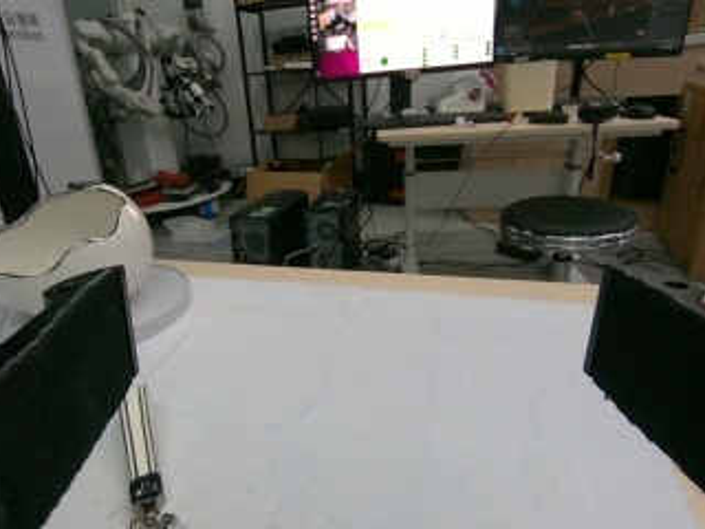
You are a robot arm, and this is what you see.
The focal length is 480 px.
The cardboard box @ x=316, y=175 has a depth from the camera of 101 inches.
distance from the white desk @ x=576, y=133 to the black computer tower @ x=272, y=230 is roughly 39 inches
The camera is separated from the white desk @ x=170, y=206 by 112 inches.
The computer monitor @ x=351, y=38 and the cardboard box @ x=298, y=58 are 63 inches apart.
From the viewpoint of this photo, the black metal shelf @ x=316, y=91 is 127 inches away.
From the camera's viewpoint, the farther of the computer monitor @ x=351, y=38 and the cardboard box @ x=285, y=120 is the cardboard box.
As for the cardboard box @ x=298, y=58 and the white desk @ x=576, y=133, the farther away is the cardboard box.
